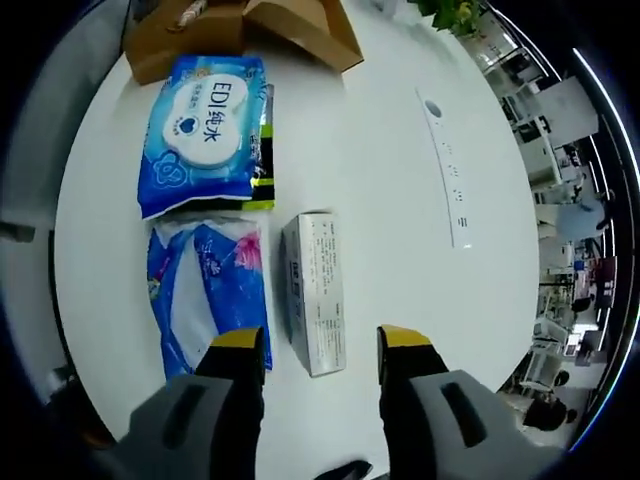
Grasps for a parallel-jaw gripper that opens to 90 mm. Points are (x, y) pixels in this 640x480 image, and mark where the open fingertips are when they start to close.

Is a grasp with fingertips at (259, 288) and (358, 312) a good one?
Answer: Yes

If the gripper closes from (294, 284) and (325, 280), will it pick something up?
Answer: No

